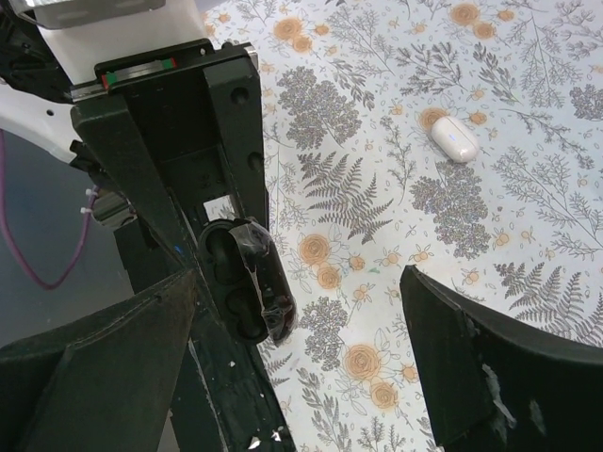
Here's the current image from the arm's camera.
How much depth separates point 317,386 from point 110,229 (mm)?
112 mm
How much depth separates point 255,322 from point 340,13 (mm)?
391 mm
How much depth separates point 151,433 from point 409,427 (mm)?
293 mm
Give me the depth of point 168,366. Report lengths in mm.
118 mm
